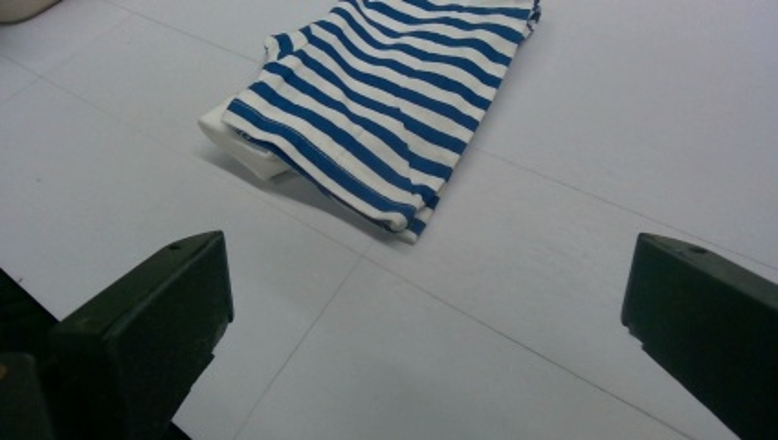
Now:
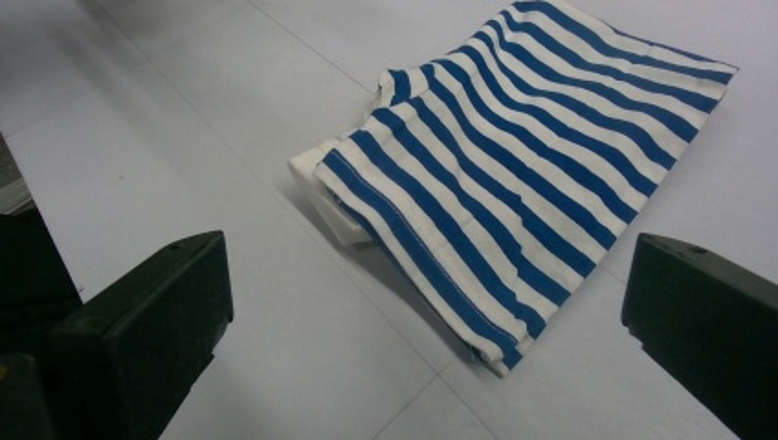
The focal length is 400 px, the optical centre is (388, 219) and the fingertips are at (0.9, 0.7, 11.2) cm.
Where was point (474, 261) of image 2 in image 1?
[371, 161]
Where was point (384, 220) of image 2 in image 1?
[289, 143]
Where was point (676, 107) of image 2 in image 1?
[504, 20]
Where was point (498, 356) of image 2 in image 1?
[402, 220]
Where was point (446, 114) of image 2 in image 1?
[327, 59]
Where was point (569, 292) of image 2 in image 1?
[451, 167]
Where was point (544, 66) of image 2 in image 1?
[402, 15]
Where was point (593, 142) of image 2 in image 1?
[449, 58]
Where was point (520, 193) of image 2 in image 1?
[398, 106]
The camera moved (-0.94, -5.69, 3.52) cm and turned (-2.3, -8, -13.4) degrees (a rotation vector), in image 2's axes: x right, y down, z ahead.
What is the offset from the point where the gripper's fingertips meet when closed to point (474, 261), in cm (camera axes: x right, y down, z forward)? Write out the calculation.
Match in image 1: (371, 161)
Lens distortion: small
With the camera's turn undone = (371, 161) rotated by (2.3, 8, 13.4) degrees = (443, 148)
Parallax in y = 148 - 261 = -113 px
Pixels from centre = 148 - 219 = -71 px
Depth = (focal length * move down - pixels from centre * move ahead) / parallax = (400 * (-5.69) - (-71) * 3.52) / (-113) = (-2276 - (-249.92)) / (-113) = -2026.08 / (-113) = 17.9 cm
Right of the camera = (x - centre x) * depth / focal length = (474 - 388) * 17.9 / 400 = 3.8 cm
Down from the camera = (y - centre y) * depth / focal length = (261 - 219) * 17.9 / 400 = 1.9 cm
From the fingertips = (right, down, depth) - fingertips = (3.8, 1.9, 17.9) - (0.9, 0.7, 11.2) = (2.9, 1.2, 6.7) cm
Is that point where the fingertips would close? no
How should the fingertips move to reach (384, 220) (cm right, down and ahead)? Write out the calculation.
Match in image 1: (289, 143)
Lens distortion: small
With the camera's turn undone = (289, 143) rotated by (2.3, 8, 13.4) degrees = (367, 114)
Parallax in y = 114 - 220 = -106 px
Pixels from centre = 114 - 219 = -105 px
Depth = (focal length * move down - pixels from centre * move ahead) / parallax = (400 * (-5.69) - (-105) * 3.52) / (-106) = (-2276 - (-369.6)) / (-106) = -1906.4 / (-106) = 18.0 cm
Right of the camera = (x - centre x) * depth / focal length = (384 - 388) * 18.0 / 400 = -0.2 cm
Down from the camera = (y - centre y) * depth / focal length = (220 - 219) * 18.0 / 400 = 0.0 cm
From the fingertips = (right, down, depth) - fingertips = (-0.2, 0.0, 18.0) - (0.9, 0.7, 11.2) = (-1.1, -0.7, 6.8) cm
Is that point where the fingertips would close? no
